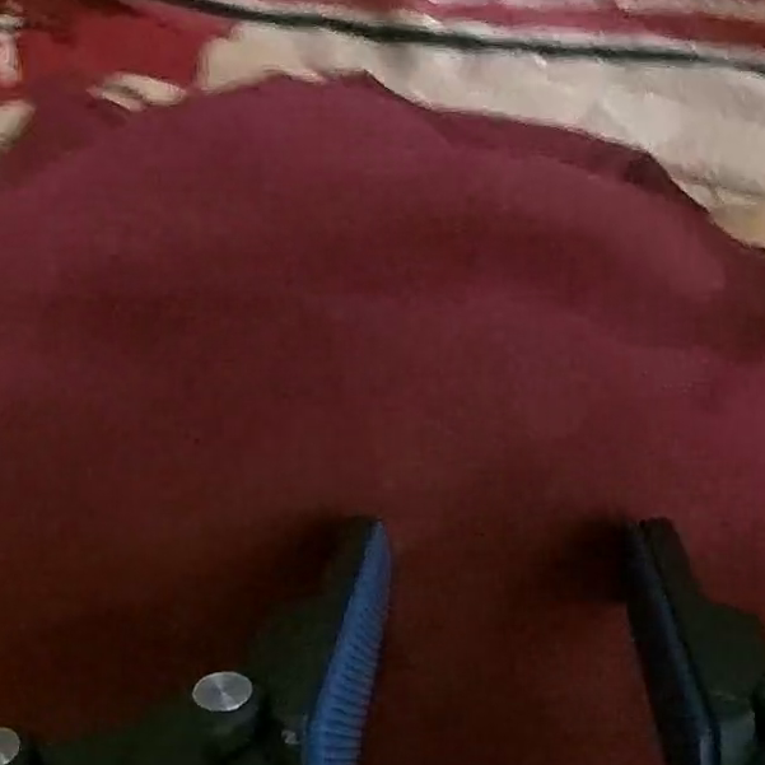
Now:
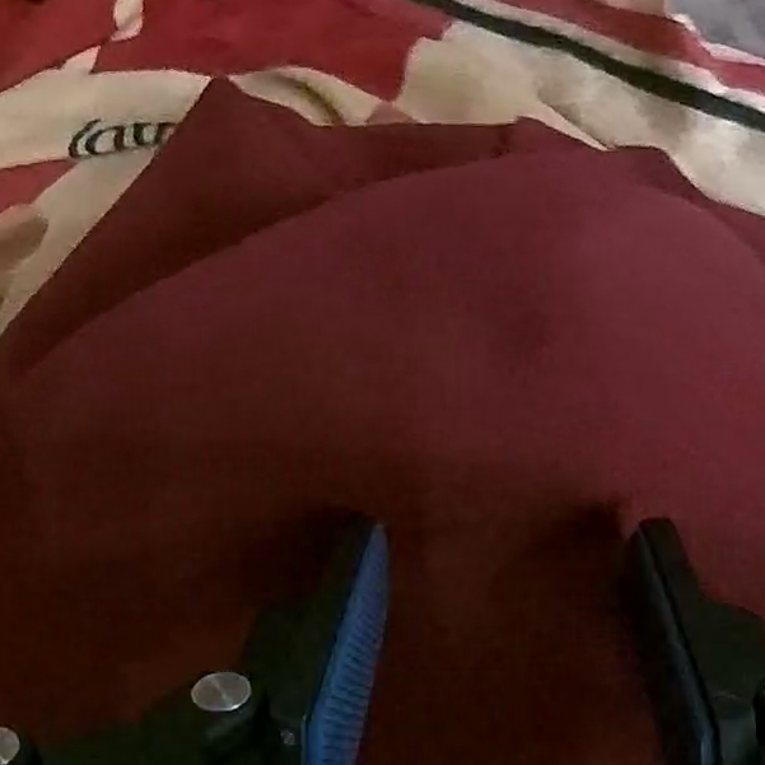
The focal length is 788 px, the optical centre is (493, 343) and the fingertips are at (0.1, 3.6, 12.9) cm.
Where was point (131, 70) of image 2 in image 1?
[10, 105]
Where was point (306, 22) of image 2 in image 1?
[136, 47]
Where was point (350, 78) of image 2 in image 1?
[167, 79]
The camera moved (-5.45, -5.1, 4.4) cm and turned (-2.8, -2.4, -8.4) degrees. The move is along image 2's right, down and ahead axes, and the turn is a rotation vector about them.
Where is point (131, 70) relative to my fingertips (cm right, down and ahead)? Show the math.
Same point in image 1: (10, 105)
Lens distortion: too large to triangulate
Depth by eye ≈ 24.2 cm
Right of the camera ≈ -12.6 cm
Down from the camera ≈ -9.5 cm
From the fingertips = (right, down, depth) - fingertips = (-12.6, -9.5, 24.2) - (0.1, 3.6, 12.9) = (-12.7, -13.1, 11.3) cm
Would the fingertips close on that exact spot? no
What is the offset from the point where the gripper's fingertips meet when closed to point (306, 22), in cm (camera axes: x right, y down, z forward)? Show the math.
Same point in image 1: (136, 47)
Lens distortion: too large to triangulate
Depth by eye ≈ 24.5 cm
Right of the camera ≈ -6.3 cm
Down from the camera ≈ -10.9 cm
From the fingertips = (right, down, depth) - fingertips = (-6.3, -10.9, 24.5) - (0.1, 3.6, 12.9) = (-6.4, -14.5, 11.6) cm
Would the fingertips close on that exact spot? no
